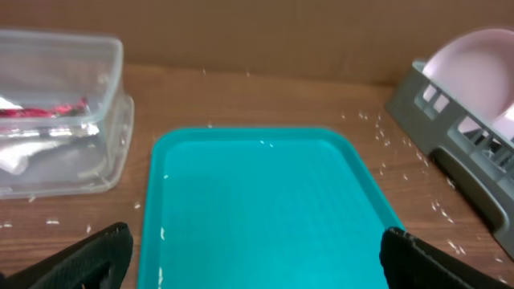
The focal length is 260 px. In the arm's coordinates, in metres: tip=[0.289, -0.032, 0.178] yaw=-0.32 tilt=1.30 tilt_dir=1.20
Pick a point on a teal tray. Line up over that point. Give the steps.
Teal tray: at (270, 215)
Spot straight below the gripper: below the picture
Gap right in the picture ≈ 0.049 m
Gap up in the picture ≈ 0.130 m
Picture right, in the arm's axes = (cos(yaw), sin(yaw)) = (cos(-0.32), sin(-0.32)) = (0.949, -0.315)
Picture up, in the arm's axes = (-sin(yaw), cos(yaw)) = (0.315, 0.949)
Move = gap right × picture right + gap up × picture up = 0.049 × (0.949, -0.315) + 0.130 × (0.315, 0.949) = (0.087, 0.108) m
Goal = tip + move = (0.289, -0.032) + (0.087, 0.108) = (0.376, 0.076) m
Distance to move = √(0.087² + 0.108²) = 0.139 m
Lined up before the move (within 0.02 m)? 0.139 ≥ 0.02, so no
